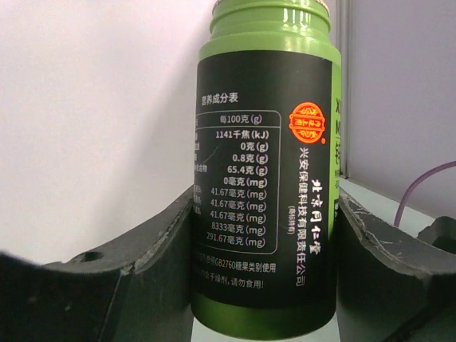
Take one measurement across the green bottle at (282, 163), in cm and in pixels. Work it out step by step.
Real size ≈ 4.5 cm
Edges: (195, 161), (338, 165)
Size in pixels = sqrt((338 - 195)^2 + (165 - 161)^2) = 143 px
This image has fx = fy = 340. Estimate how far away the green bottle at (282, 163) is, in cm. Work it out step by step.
Distance from the camera = focal length * real size / size in pixels = 340 * 4.5 / 143 = 10.7 cm
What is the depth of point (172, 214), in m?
0.108
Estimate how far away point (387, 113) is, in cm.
90.0
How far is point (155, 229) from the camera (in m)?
0.095
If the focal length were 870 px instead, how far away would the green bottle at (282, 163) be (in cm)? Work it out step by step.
Distance from the camera = focal length * real size / size in pixels = 870 * 4.5 / 143 = 27.4 cm
